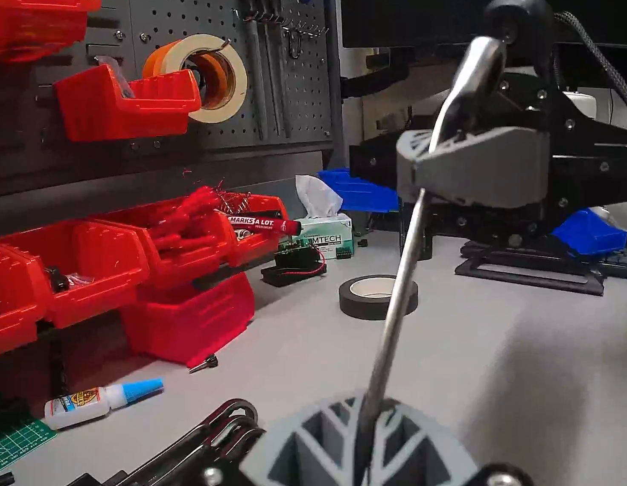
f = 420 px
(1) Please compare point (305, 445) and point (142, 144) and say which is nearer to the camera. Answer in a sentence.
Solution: Point (305, 445) is the nearer one.
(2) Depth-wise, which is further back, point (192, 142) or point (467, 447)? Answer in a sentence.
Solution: It's point (192, 142).
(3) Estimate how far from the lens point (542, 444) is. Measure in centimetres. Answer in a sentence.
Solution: It's roughly 28.1 cm from the lens.
